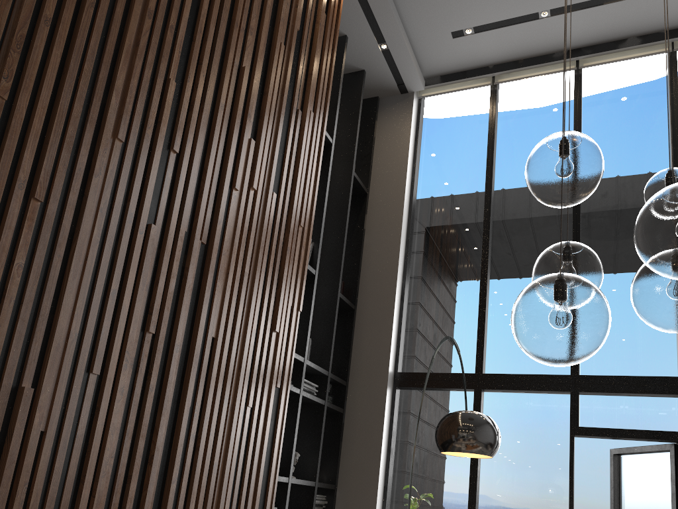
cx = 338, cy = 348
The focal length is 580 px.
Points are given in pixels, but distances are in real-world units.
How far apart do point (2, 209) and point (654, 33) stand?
241 inches

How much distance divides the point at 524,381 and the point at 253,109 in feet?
10.9

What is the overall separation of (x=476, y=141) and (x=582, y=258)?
16.1ft

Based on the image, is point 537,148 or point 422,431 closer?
point 537,148

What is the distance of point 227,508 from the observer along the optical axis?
12.2ft

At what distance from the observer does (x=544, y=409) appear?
5345mm

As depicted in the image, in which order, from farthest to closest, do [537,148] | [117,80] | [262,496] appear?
[262,496] > [117,80] > [537,148]

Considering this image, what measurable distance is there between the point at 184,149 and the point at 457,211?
3648mm

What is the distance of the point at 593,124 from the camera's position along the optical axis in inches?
232

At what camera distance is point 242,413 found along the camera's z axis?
388 cm

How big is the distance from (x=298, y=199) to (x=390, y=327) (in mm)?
1838

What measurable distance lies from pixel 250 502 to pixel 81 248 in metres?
2.08

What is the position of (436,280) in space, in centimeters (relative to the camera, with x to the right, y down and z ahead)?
(103, -73, 613)

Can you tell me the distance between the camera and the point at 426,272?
620 centimetres

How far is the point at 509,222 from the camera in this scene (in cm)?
598

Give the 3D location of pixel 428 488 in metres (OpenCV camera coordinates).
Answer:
(0.86, 1.34, 5.58)

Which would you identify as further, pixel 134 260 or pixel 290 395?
pixel 290 395

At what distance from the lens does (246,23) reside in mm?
3962

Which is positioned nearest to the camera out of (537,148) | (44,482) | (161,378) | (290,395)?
(537,148)

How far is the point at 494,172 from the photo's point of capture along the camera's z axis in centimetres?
620

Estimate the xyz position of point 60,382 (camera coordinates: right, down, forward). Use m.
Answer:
(-1.24, 0.15, 2.58)

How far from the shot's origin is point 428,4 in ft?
18.6

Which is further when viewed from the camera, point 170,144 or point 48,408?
point 170,144
